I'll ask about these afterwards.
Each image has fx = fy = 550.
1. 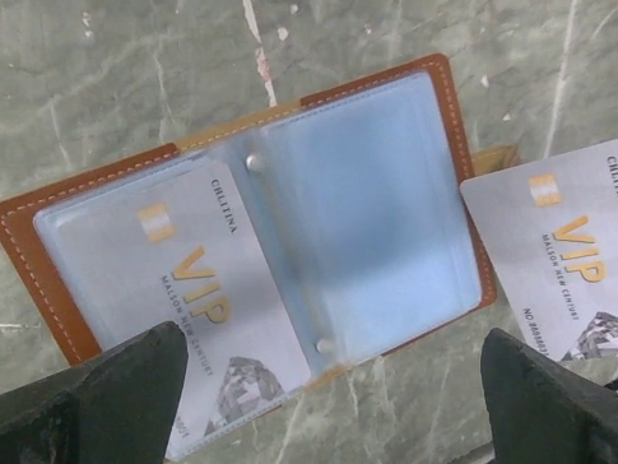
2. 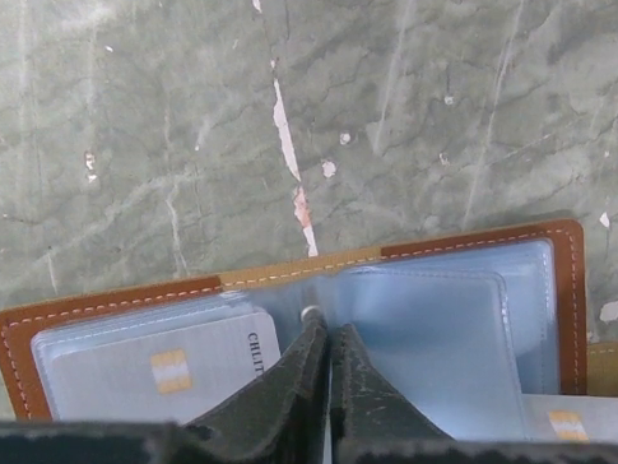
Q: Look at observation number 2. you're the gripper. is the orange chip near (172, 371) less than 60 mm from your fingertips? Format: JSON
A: {"value": true}
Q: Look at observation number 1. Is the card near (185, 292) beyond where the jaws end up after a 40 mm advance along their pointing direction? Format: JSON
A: {"value": false}
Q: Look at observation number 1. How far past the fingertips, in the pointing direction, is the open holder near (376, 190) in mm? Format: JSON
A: {"value_mm": 64}
